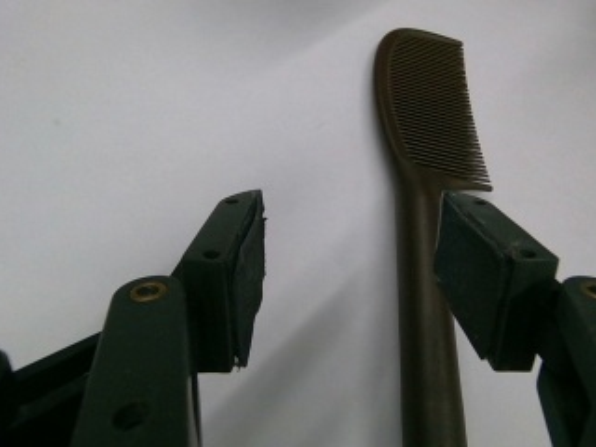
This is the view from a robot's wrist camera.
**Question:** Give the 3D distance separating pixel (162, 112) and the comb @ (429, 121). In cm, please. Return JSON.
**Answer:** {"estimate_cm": 12.1}

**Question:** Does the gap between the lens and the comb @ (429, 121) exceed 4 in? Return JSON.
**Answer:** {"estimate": true}

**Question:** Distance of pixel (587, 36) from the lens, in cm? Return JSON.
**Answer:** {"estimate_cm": 24.4}

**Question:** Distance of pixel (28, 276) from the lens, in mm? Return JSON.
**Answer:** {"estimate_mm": 142}

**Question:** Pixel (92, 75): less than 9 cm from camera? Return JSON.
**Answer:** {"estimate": false}

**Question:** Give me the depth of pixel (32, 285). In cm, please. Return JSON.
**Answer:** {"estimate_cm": 14.0}

